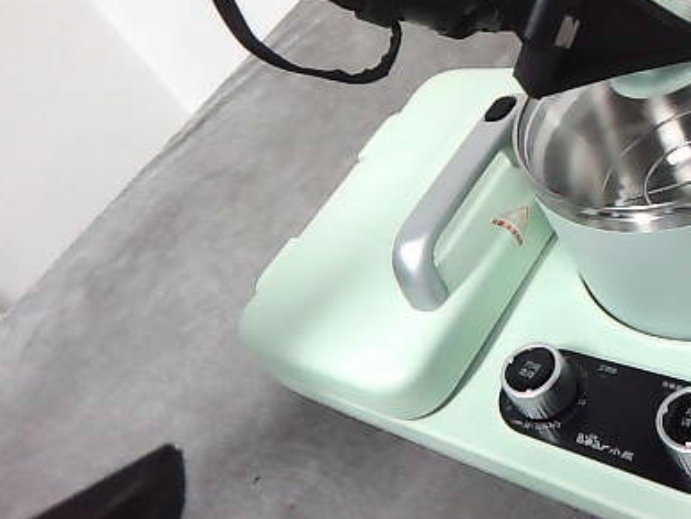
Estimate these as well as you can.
The lid @ (629, 156) closer than 6 inches to the fingertips?
no
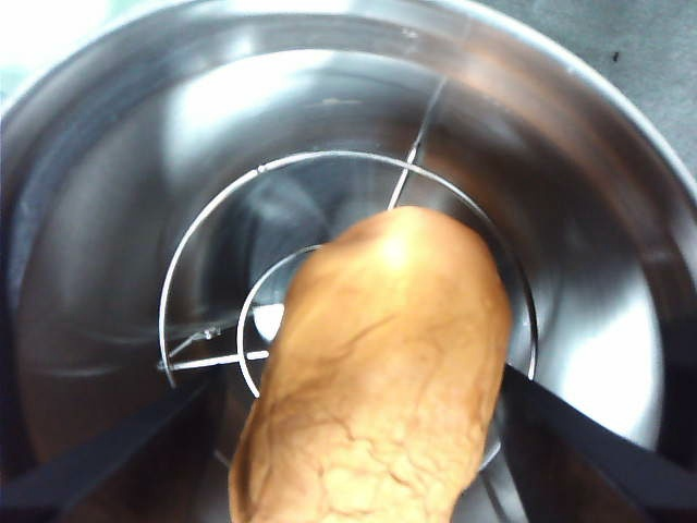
The potato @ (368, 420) closer than 0.7 inches to the fingertips?
no
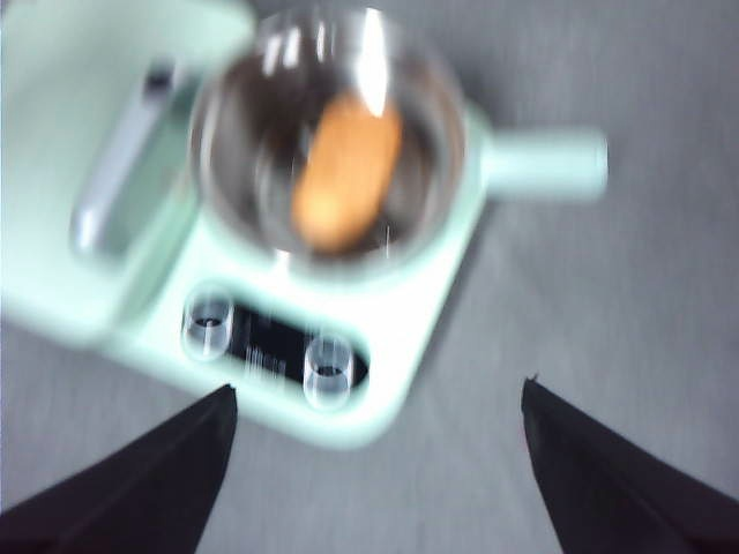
The brown potato closer than 10 inches to the fingertips?
yes
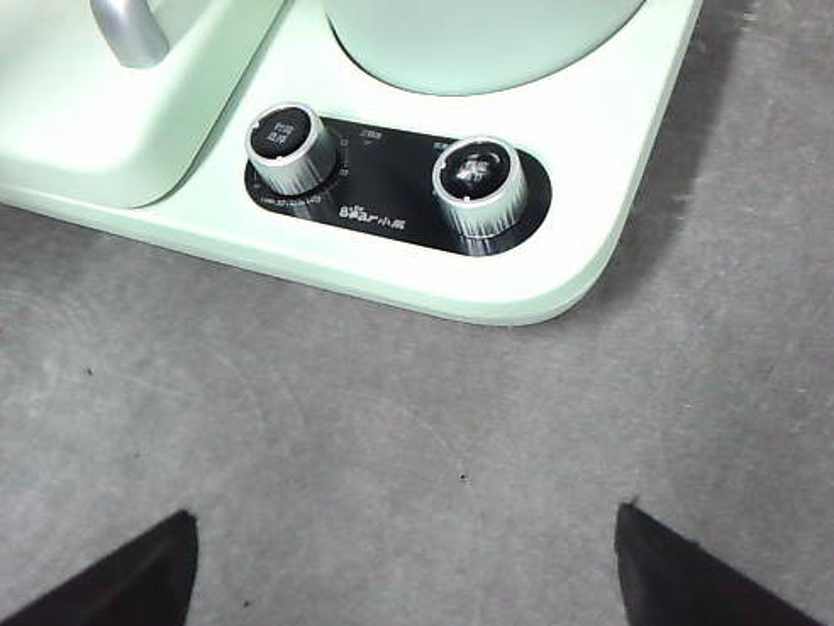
The lid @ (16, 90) closer than 8.1 inches to the fingertips?
no
